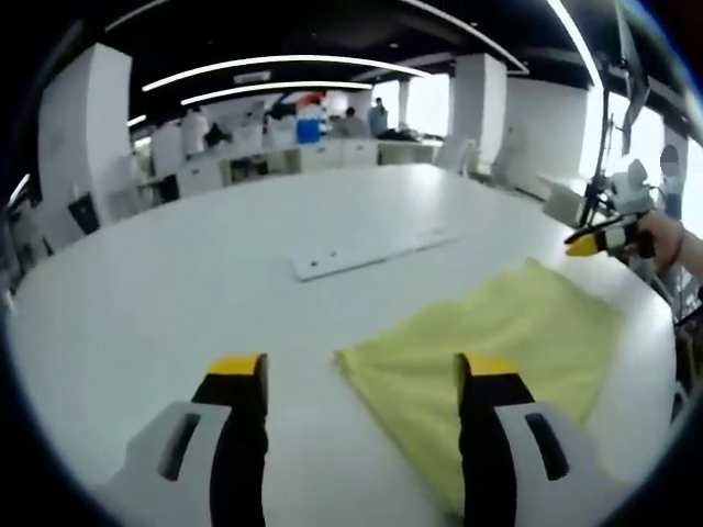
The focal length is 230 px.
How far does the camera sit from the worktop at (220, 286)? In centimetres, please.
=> 27.5 cm
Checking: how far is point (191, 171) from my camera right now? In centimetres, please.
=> 149.6 cm
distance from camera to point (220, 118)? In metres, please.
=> 4.475 m
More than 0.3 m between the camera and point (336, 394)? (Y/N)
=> N
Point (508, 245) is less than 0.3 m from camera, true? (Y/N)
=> N
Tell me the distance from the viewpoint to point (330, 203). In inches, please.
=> 20.8 in
